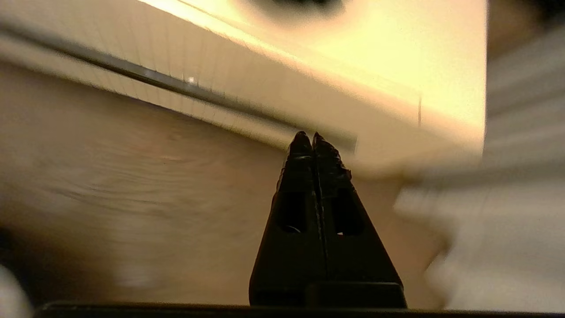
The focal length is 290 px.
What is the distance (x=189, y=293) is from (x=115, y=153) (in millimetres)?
351

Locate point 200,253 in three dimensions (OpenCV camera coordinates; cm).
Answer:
(-19.3, 21.5, 64.6)

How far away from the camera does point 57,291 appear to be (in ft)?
1.77

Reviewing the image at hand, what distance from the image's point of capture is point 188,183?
2.202 feet

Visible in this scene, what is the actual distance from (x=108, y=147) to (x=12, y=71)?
0.25 metres

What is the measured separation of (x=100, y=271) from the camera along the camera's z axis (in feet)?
1.87

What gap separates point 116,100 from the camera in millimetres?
655

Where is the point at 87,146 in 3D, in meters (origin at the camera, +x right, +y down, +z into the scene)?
(-0.433, -0.028, 0.617)

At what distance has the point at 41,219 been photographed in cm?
55.9

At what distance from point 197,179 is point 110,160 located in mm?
191

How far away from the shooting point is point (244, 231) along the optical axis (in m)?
0.69

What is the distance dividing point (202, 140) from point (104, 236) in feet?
0.97

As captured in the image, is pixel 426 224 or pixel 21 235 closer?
pixel 21 235

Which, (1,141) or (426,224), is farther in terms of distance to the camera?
(426,224)

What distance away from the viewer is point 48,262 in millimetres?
546

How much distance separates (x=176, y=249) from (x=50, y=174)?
304mm

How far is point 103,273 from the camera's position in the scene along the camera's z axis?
571mm

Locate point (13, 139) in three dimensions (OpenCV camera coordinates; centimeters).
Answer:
(-55.9, -4.0, 57.9)

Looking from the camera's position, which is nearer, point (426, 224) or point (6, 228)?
point (6, 228)

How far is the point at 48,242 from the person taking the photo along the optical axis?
0.55 meters

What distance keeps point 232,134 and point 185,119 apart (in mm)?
120
